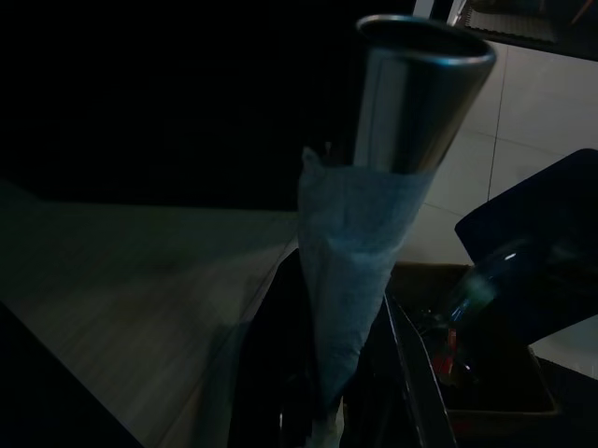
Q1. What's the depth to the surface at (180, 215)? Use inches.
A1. 36.0

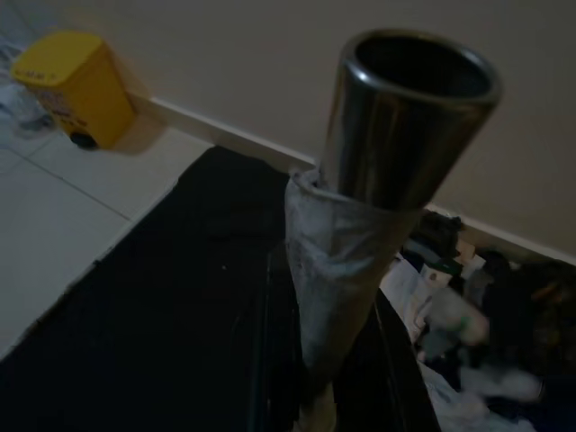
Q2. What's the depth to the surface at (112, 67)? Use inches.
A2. 35.6

